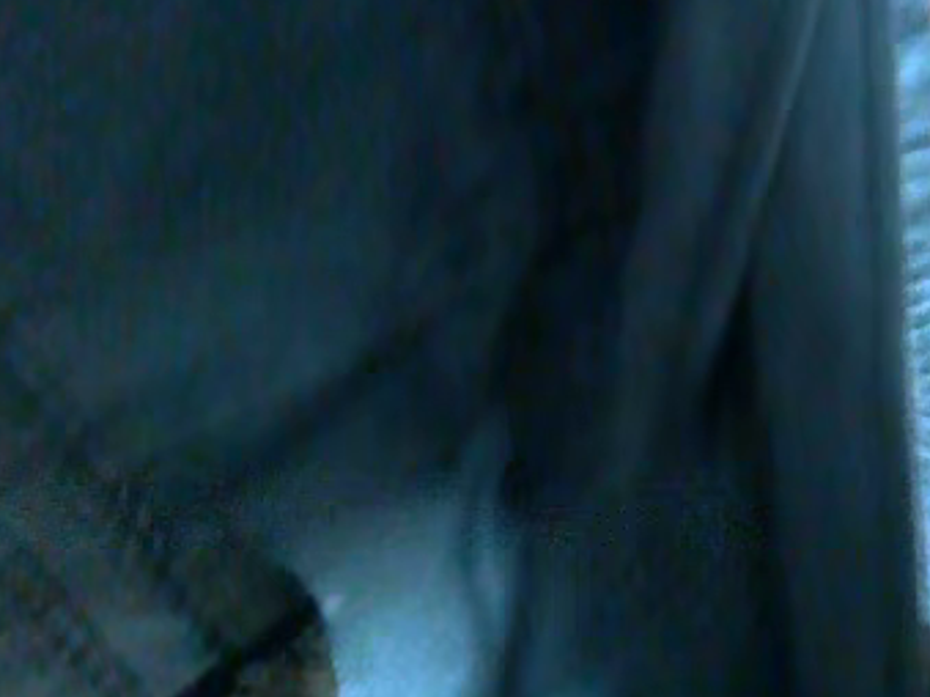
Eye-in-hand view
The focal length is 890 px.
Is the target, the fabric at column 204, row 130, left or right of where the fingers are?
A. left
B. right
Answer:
A. left
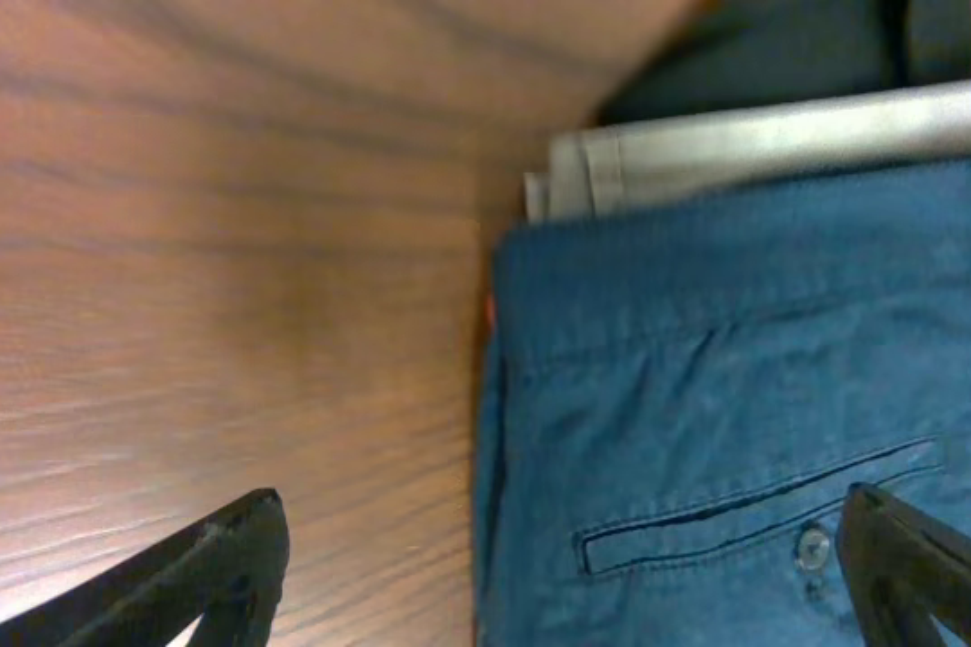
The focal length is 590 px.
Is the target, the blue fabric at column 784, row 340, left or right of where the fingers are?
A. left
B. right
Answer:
B. right
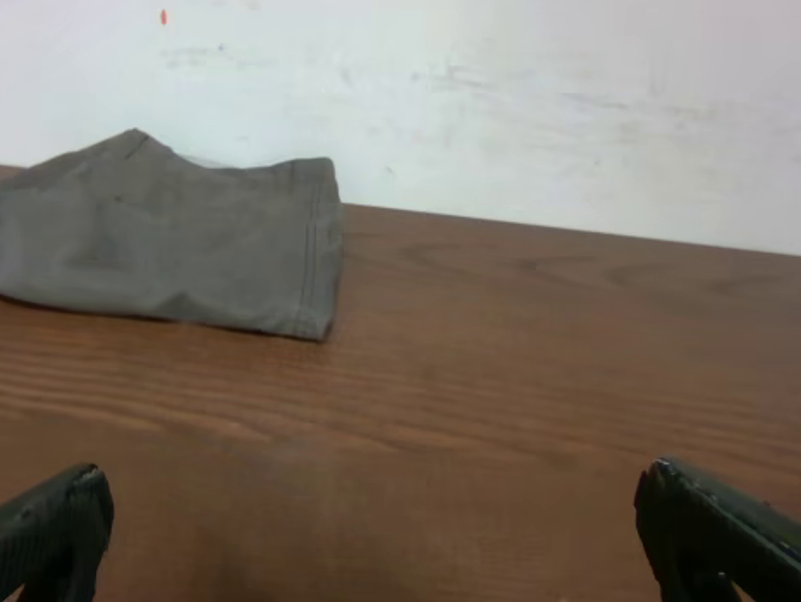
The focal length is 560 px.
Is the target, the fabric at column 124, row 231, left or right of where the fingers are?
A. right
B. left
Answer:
B. left
